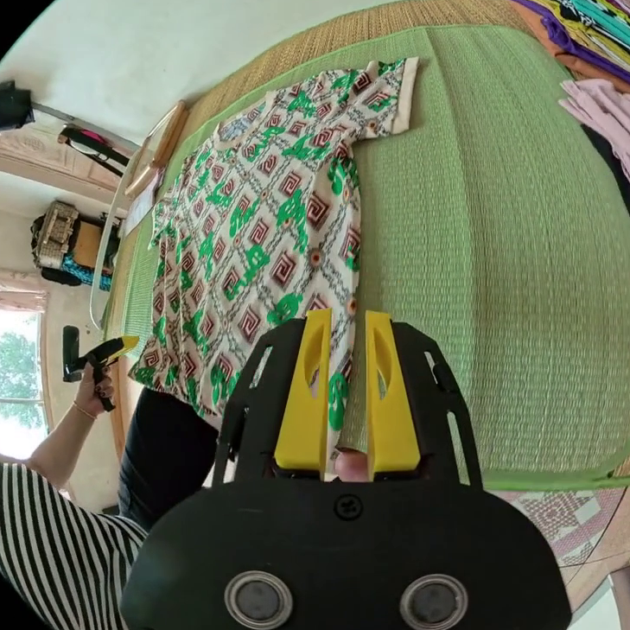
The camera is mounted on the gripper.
How far would I have to move to get from the spot at pixel (340, 377) to the spot at pixel (546, 352) in a straight line in mm?
214
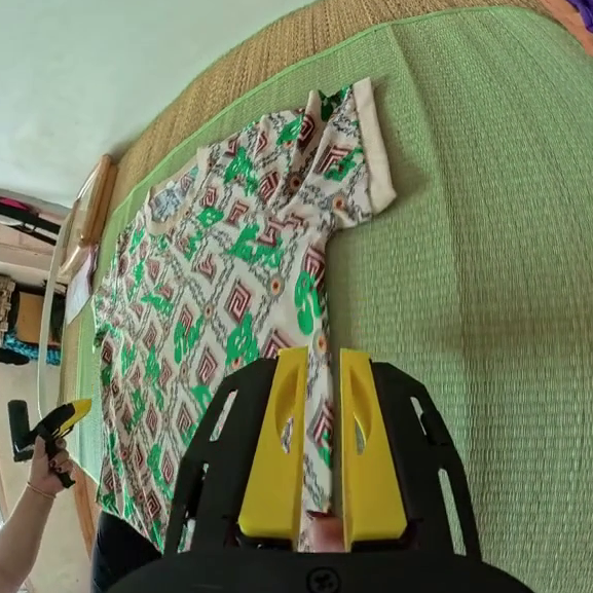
How far would I have to move to get from the spot at pixel (348, 218) to the spot at pixel (153, 182) in a straight line in mm?
561
